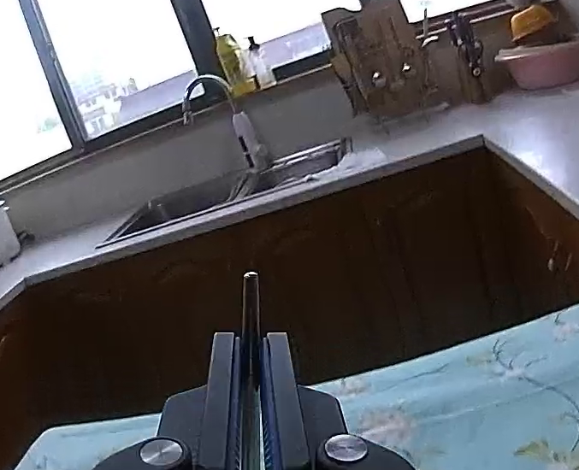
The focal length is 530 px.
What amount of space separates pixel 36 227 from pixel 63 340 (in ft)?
2.600

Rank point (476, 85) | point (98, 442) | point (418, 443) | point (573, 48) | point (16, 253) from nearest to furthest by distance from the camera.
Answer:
point (418, 443), point (98, 442), point (573, 48), point (476, 85), point (16, 253)

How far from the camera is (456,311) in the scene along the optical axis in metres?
1.428

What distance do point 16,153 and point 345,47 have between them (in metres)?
1.616

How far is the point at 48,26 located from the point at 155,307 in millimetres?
1431

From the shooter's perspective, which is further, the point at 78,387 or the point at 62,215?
the point at 62,215

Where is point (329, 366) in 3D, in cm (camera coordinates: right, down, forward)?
(12.2, 38.7, 152.3)

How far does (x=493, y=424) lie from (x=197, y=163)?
67.95 inches

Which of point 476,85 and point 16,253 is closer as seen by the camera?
point 476,85

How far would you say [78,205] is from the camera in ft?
6.993

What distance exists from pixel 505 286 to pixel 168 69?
155.7cm

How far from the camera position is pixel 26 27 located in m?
2.034

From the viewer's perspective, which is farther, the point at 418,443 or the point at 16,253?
the point at 16,253

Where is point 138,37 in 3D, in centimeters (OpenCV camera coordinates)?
(-62.8, -83.6, 204.9)

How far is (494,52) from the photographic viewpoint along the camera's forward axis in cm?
163.7

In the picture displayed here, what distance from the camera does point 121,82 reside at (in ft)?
6.962

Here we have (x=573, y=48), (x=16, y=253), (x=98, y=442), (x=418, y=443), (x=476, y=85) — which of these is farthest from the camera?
(x=16, y=253)

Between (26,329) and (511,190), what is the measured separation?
146.9cm

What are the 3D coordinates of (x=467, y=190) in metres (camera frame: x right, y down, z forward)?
(0.466, -0.111, 1.319)

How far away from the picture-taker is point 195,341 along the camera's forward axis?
5.073 feet

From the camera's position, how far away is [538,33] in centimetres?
149.3

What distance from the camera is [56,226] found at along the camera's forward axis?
216.4cm

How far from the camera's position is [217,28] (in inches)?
77.98
